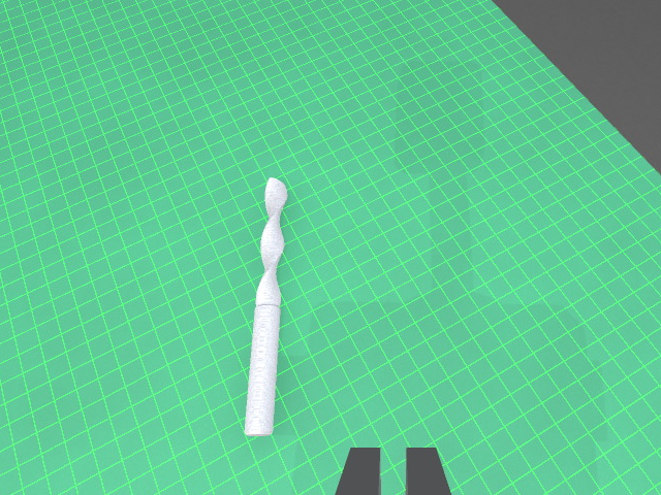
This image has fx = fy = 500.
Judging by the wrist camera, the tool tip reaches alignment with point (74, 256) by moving up.
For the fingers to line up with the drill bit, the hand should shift 4.7 cm to the left.
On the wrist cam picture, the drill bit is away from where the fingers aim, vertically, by 0.2 cm up.
